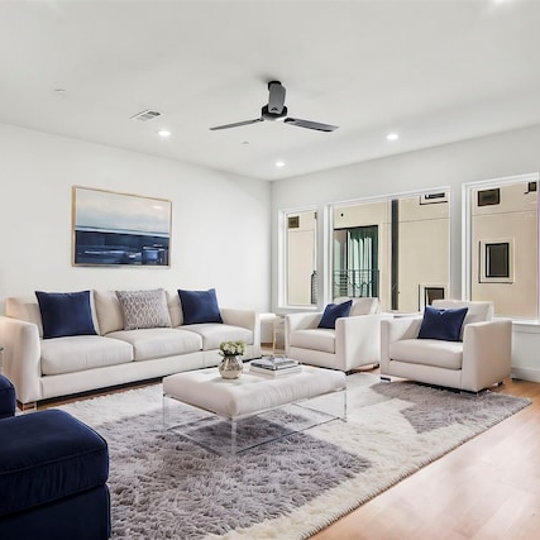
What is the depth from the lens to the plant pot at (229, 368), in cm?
318.8
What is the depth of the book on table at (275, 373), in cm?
331.2
